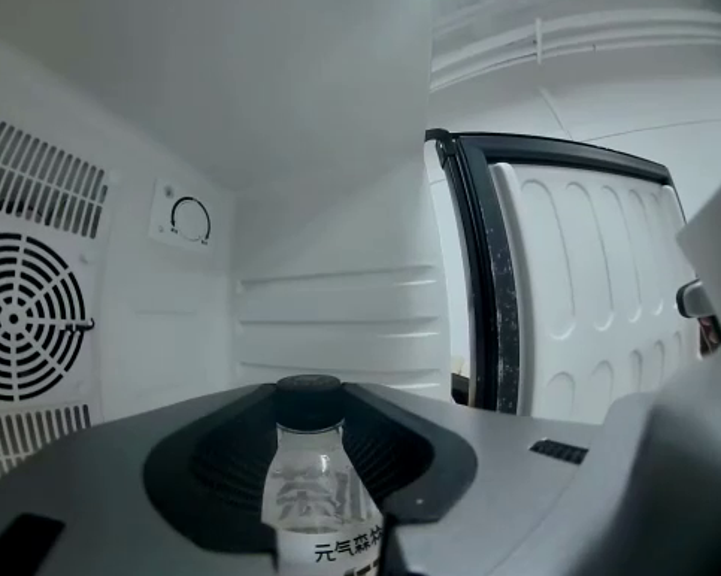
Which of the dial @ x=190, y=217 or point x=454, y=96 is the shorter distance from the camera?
The dial @ x=190, y=217.
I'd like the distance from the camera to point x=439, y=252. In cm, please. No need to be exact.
18 centimetres.
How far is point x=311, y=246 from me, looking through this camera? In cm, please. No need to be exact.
20 centimetres.
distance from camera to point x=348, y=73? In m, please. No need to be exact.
0.10 metres.
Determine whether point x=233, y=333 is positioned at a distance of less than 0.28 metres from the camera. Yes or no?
Yes.
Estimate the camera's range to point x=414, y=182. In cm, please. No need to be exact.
19 centimetres.
